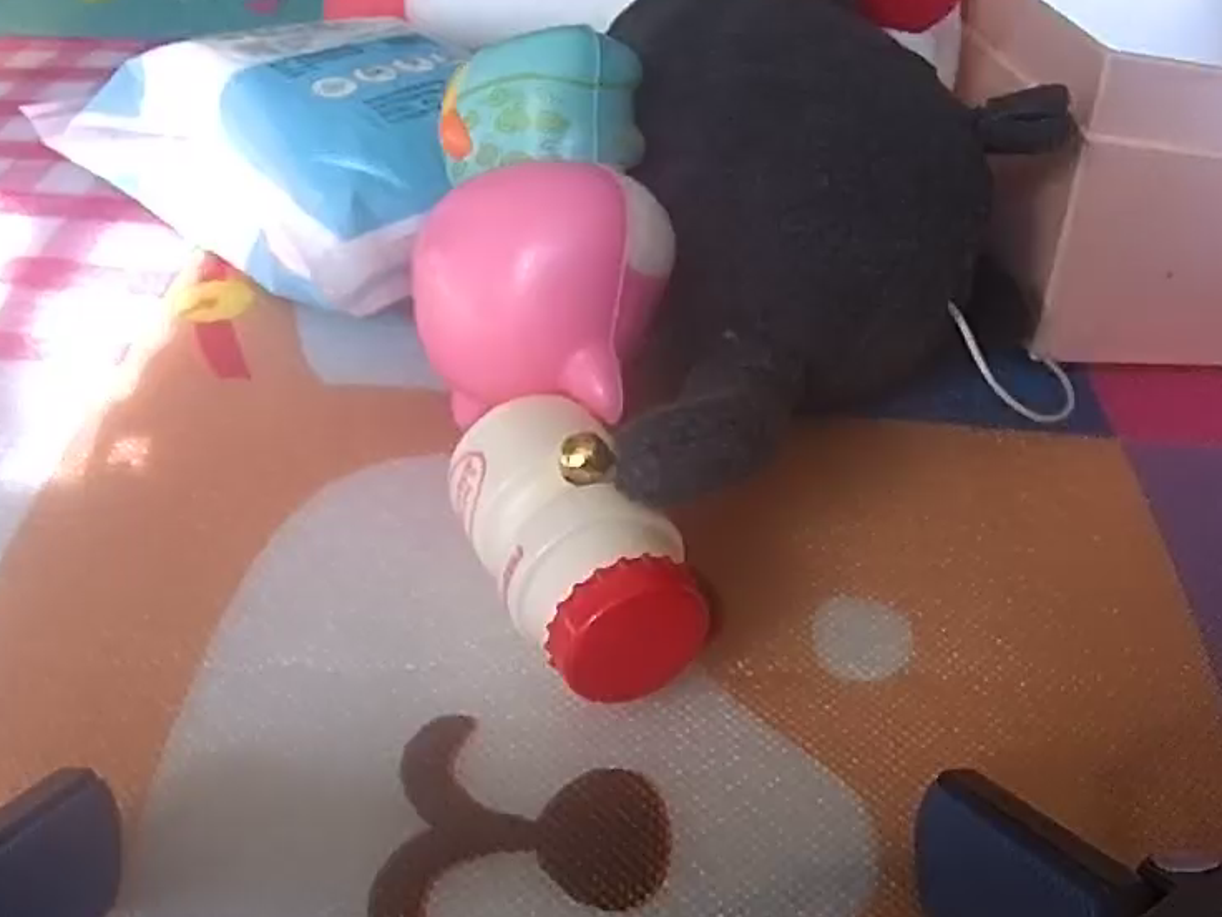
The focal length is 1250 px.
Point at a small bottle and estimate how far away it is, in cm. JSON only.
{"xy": [596, 580], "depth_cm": 15.9}
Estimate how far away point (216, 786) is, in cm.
15.9
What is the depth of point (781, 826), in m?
0.155
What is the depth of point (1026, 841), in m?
0.112
